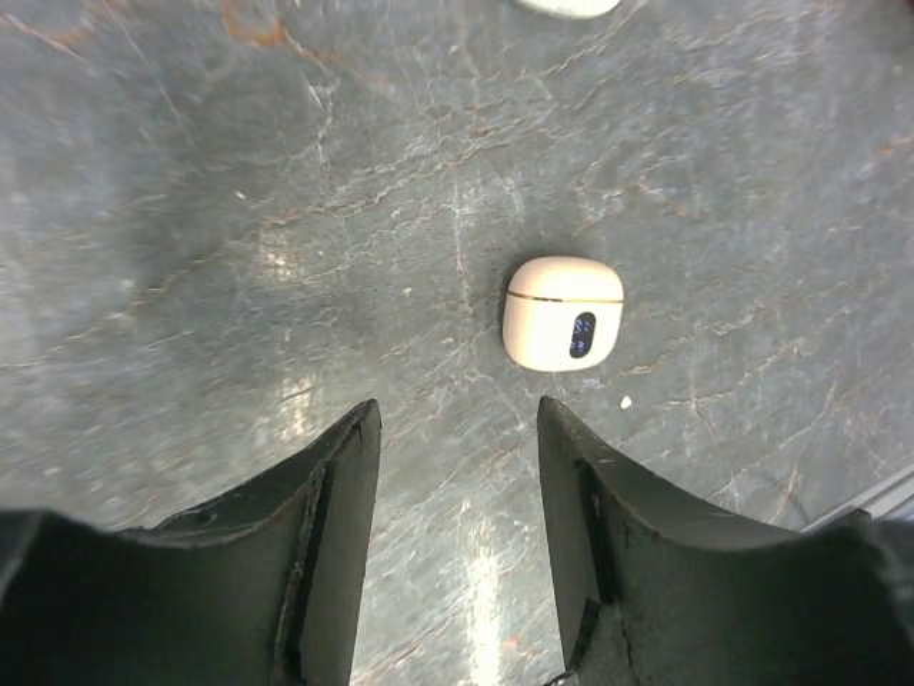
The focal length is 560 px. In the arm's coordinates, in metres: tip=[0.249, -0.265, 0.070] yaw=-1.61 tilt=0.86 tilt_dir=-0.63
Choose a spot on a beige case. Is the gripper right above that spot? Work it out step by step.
Beige case: pixel (553, 289)
Going straight down, the gripper lands at: (371, 371)
Offset right in the picture ≈ 0.063 m
Offset up in the picture ≈ 0.027 m
Picture right, in the arm's axes = (cos(yaw), sin(yaw)) = (cos(-1.61), sin(-1.61)) = (-0.039, -0.999)
Picture up, in the arm's axes = (-sin(yaw), cos(yaw)) = (0.999, -0.039)
Move = offset right × picture right + offset up × picture up = 0.063 × (-0.039, -0.999) + 0.027 × (0.999, -0.039) = (0.025, -0.064) m
Target = tip + move = (0.249, -0.265) + (0.025, -0.064) = (0.274, -0.329) m
Length of the move = √(0.025² + (-0.064)²) = 0.069 m
Lined up (within 0.02 m)? 0.069 ≥ 0.02, so no
